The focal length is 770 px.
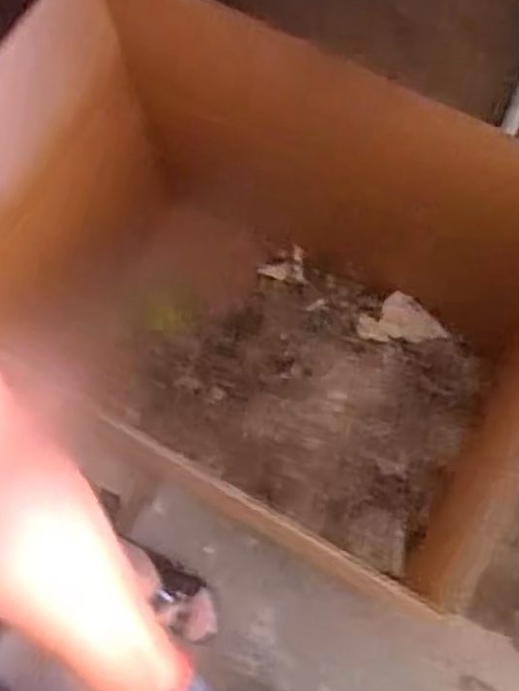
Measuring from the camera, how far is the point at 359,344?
1.13 meters

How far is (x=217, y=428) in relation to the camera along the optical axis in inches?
43.85

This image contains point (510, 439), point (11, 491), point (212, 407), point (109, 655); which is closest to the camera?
point (11, 491)

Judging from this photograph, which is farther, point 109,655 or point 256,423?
point 256,423

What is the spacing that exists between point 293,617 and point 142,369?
1.419 ft

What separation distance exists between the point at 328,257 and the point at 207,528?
44.1 centimetres

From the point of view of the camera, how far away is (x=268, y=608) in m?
1.16

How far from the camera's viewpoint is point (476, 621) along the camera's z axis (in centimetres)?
111.1

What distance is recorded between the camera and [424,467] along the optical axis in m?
1.06

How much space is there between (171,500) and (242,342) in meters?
0.26

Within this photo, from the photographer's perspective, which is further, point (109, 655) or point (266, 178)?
point (266, 178)

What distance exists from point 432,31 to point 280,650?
0.87m

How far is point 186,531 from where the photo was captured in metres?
1.15

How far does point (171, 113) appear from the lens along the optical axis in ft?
3.20

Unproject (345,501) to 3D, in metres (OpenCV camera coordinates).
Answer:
(0.122, 0.222, 1.097)

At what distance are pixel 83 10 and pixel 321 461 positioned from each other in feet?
2.11

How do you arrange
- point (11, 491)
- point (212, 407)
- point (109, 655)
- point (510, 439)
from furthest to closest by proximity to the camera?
point (212, 407) > point (510, 439) > point (109, 655) > point (11, 491)

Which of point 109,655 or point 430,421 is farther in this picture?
point 430,421

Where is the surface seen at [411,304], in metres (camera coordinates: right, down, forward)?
(0.230, -0.061, 1.160)

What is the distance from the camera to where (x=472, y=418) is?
1.10 meters

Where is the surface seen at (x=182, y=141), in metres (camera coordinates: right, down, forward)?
(-0.100, -0.268, 1.016)

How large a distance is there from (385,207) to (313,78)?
231 mm

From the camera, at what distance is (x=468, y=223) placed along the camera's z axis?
950mm
